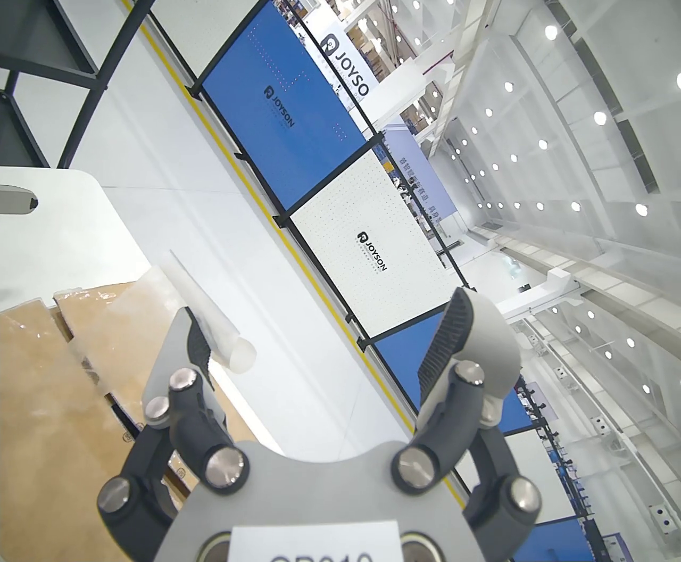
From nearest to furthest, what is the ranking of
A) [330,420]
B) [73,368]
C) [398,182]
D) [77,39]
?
[73,368]
[77,39]
[330,420]
[398,182]

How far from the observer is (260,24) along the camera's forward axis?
195.2 centimetres

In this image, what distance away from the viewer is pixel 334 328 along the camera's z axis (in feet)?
7.60

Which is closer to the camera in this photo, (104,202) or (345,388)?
(104,202)

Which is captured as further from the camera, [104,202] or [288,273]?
[288,273]

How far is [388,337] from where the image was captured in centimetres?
259.3

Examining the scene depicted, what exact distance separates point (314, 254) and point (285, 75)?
1.58 meters

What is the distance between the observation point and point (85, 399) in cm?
23.8

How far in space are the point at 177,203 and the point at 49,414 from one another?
159.8cm

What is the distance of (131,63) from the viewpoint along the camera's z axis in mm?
1782

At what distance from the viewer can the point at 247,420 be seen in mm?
559

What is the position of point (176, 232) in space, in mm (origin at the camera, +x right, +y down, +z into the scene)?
(-835, -327, 1410)

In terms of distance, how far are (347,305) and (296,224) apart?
951mm

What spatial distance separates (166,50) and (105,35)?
2.509ft

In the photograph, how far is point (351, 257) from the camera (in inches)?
95.84

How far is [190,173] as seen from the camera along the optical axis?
1748mm

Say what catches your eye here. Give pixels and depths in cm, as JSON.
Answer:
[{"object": "box", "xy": [43, 383], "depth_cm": 22.0}]

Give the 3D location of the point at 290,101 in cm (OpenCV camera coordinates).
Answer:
(-32.0, -163.2, 211.1)
